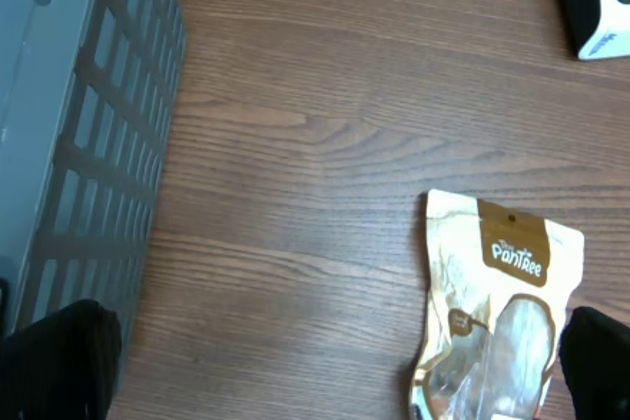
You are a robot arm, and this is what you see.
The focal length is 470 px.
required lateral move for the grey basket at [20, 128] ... left
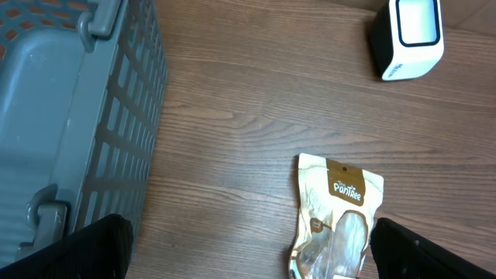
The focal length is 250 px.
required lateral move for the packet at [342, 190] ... right
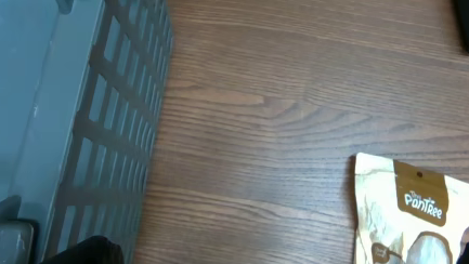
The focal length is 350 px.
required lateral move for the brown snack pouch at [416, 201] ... right
